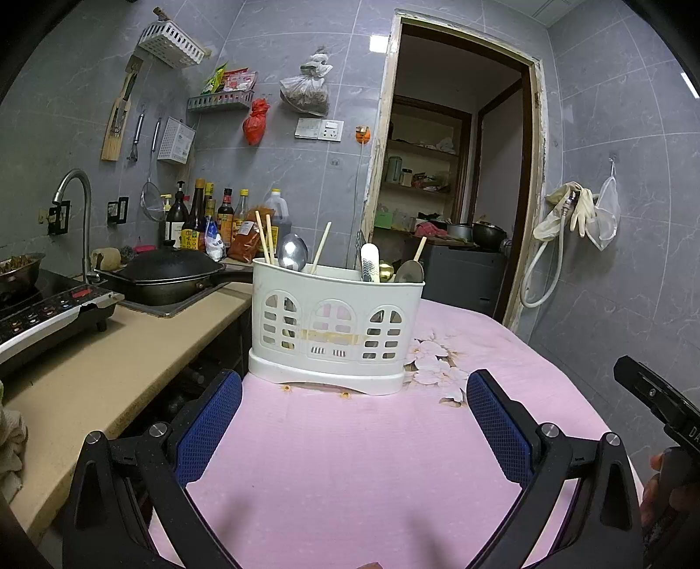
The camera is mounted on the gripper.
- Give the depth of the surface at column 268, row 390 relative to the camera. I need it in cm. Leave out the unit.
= 26.5
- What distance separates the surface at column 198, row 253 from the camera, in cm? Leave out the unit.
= 60.1
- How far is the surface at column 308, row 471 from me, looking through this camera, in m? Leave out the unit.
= 0.172
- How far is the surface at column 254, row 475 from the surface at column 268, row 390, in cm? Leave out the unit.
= 11.5
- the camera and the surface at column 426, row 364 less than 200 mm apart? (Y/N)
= N.
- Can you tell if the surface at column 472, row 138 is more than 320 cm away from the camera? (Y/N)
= N.
